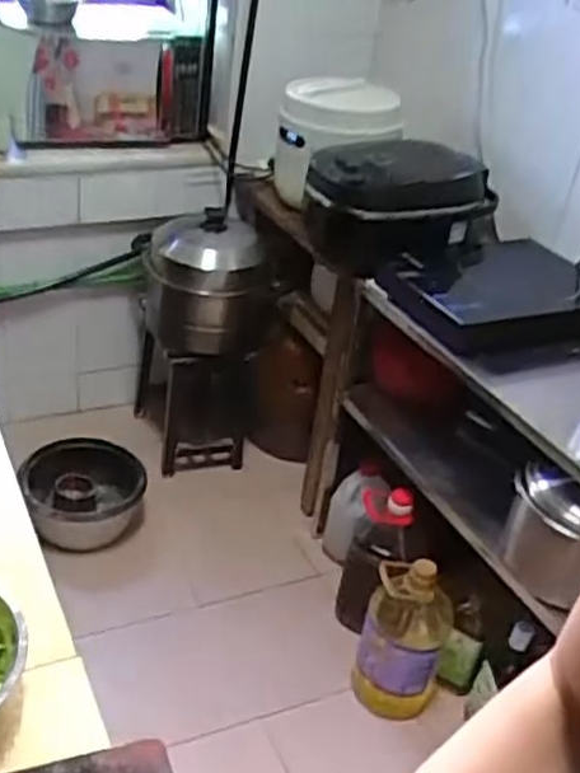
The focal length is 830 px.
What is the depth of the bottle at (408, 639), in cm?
152.5
